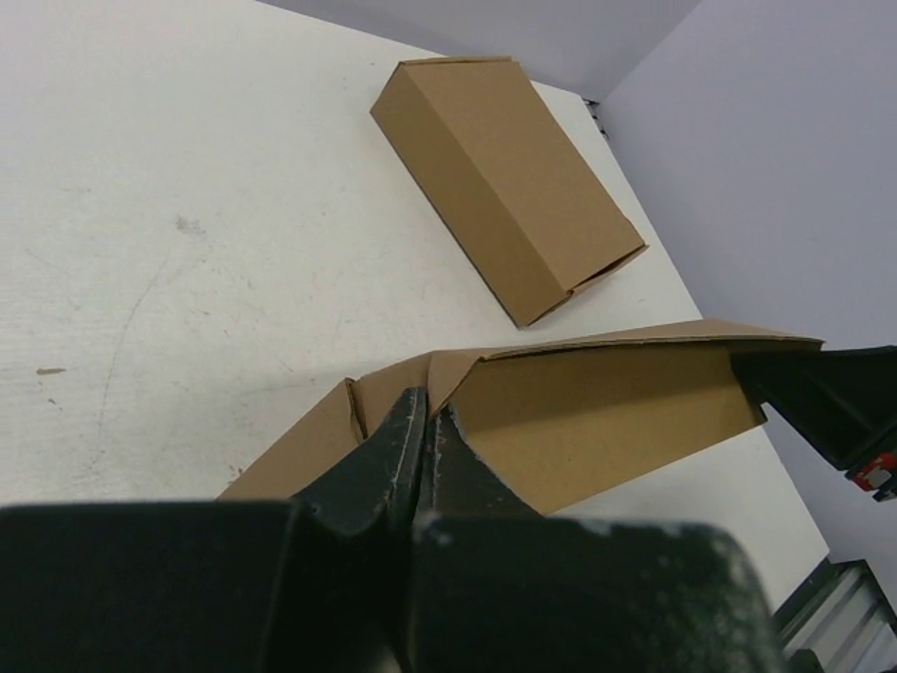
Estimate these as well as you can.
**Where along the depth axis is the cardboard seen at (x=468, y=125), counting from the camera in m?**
0.499

